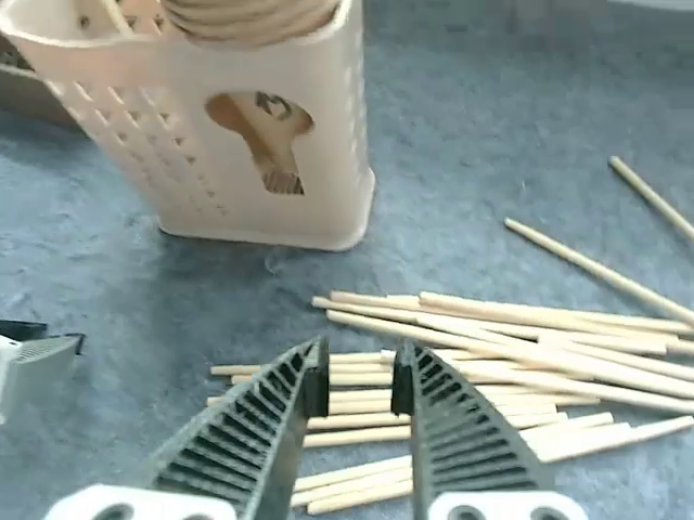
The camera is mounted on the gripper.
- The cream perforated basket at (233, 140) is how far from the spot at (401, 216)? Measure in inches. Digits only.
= 5.1
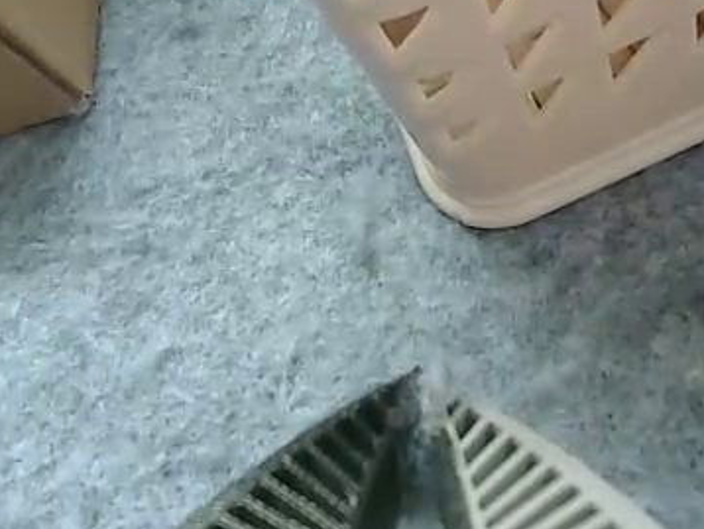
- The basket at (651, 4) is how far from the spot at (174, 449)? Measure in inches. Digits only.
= 5.0
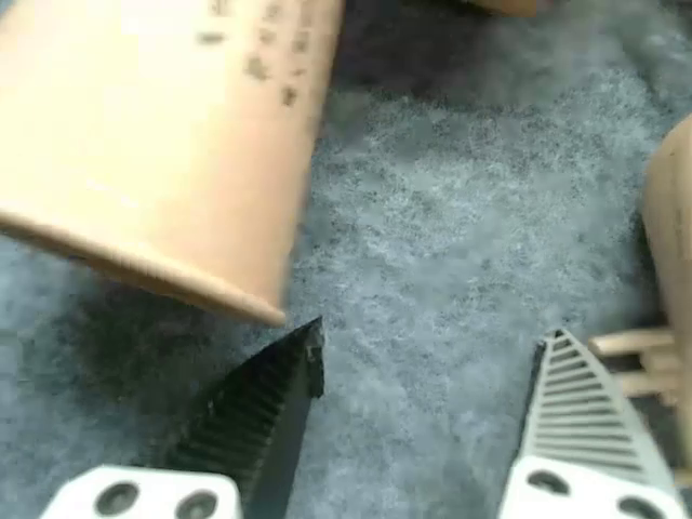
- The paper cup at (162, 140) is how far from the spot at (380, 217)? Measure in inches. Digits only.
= 3.1
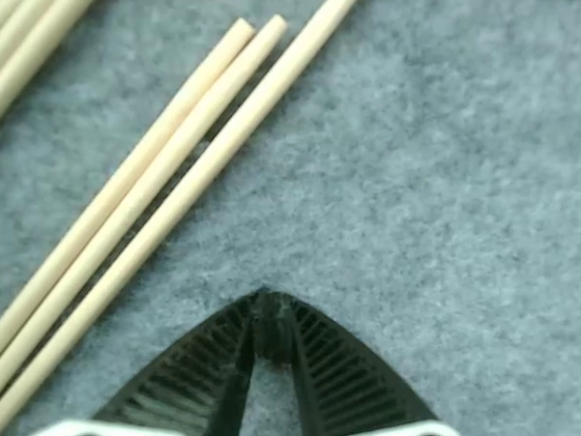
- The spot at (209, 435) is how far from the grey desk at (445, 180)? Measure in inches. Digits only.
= 3.1
